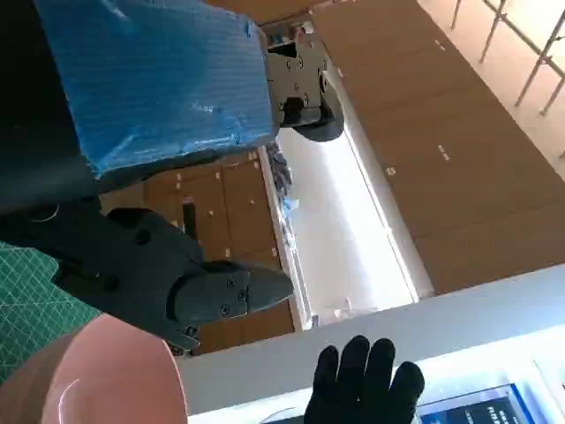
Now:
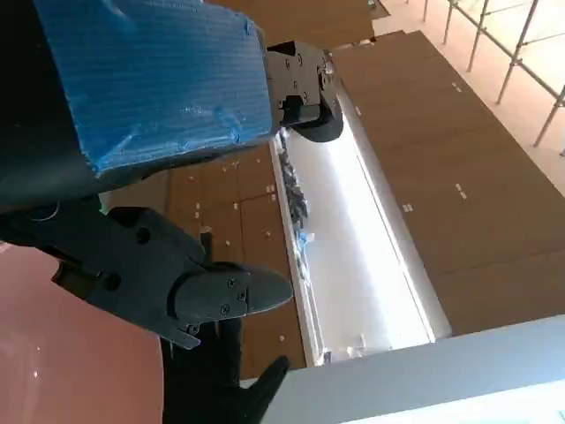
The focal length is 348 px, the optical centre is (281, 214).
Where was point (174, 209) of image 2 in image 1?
[154, 181]
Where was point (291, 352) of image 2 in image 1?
[279, 318]
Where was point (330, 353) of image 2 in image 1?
[317, 317]
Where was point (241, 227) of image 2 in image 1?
[224, 196]
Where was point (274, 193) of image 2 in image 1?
[257, 160]
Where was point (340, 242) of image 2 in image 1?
[325, 208]
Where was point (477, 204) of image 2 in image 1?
[459, 165]
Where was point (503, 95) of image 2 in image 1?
[487, 53]
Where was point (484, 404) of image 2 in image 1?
[464, 357]
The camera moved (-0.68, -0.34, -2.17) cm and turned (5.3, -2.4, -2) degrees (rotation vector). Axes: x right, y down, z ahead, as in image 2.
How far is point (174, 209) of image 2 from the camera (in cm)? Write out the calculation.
Match in image 1: (154, 181)
Lens distortion: small
Without the rotation = (154, 181) rotated by (-5.3, 2.4, 2) degrees = (172, 209)
Shift in x = 172 − 174 = -2 px, too small to triangulate
Depth by eye ≈ 219.1 cm
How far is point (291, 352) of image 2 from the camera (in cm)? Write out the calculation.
Match in image 1: (279, 318)
Lens distortion: small
Without the rotation = (279, 318) rotated by (-5.3, 2.4, 2) degrees = (289, 354)
Shift in x = 289 − 291 = -2 px, too small to triangulate
Depth by eye ≈ 158.5 cm
